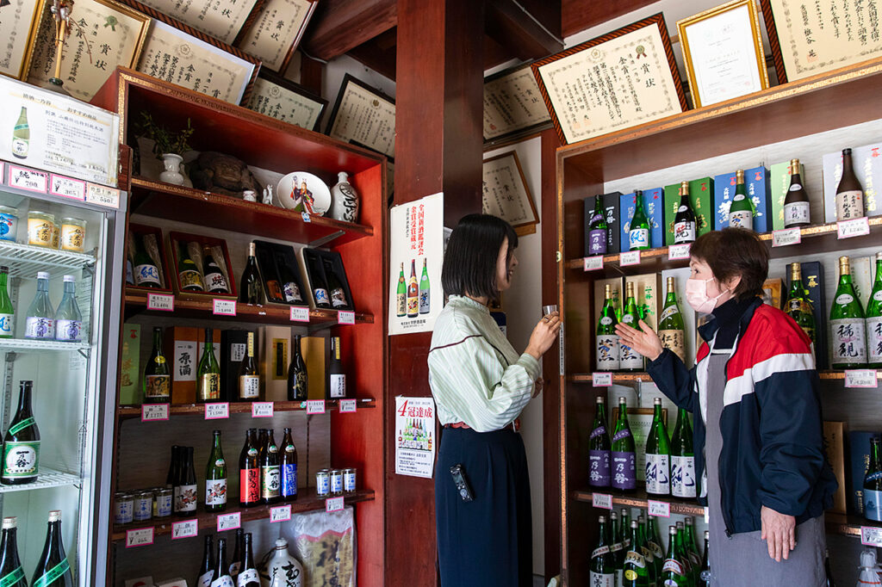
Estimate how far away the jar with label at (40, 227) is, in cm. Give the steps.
Edges: (42, 211), (42, 246)
Physical size ≈ 10.3 cm
Size in pixels = 246 − 211 = 35 px
Focal length ≈ 630 px
Depth = focal length × physical size / size in pixels = 630 × 10.3 / 35 = 185.4 cm
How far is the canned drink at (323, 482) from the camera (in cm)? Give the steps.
Edges: (322, 469), (323, 497)
Physical size ≈ 11.9 cm
Size in pixels = √((323 − 322)² + (497 − 469)²) = 28 px
Depth = focal length × physical size / size in pixels = 630 × 11.9 / 28 = 267.8 cm
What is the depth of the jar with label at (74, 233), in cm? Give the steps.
Edges: (72, 218), (72, 251)
Physical size ≈ 10.1 cm
Size in pixels = 251 − 218 = 33 px
Depth = focal length × physical size / size in pixels = 630 × 10.1 / 33 = 192.8 cm
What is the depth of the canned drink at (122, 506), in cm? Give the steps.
Edges: (124, 492), (123, 524)
Physical size ≈ 10.6 cm
Size in pixels = √((124 − 123)² + (524 − 492)²) = 32 px
Depth = focal length × physical size / size in pixels = 630 × 10.6 / 32 = 208.7 cm
